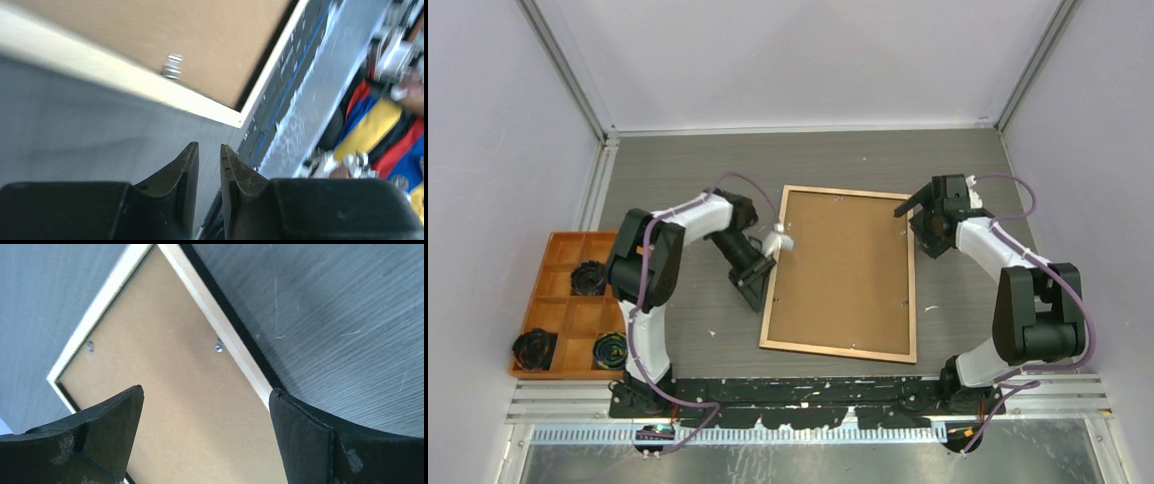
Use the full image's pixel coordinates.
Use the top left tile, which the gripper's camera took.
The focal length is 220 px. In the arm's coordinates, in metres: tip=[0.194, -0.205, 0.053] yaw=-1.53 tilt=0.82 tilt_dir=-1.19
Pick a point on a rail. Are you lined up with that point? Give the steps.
Rail: pixel (100, 75)
Going straight down, the gripper lands at: (167, 118)
Offset right in the picture ≈ -0.040 m
Offset up in the picture ≈ 0.053 m
Picture right, in the arm's axes = (cos(yaw), sin(yaw)) = (cos(-1.53), sin(-1.53)) = (0.041, -0.999)
Picture up, in the arm's axes = (-sin(yaw), cos(yaw)) = (0.999, 0.041)
Move = offset right × picture right + offset up × picture up = -0.040 × (0.041, -0.999) + 0.053 × (0.999, 0.041) = (0.051, 0.042) m
Target = tip + move = (0.194, -0.205) + (0.051, 0.042) = (0.245, -0.163) m
Length of the move = √(0.051² + 0.042²) = 0.066 m
Lined up (within 0.02 m)? 0.066 ≥ 0.02, so no
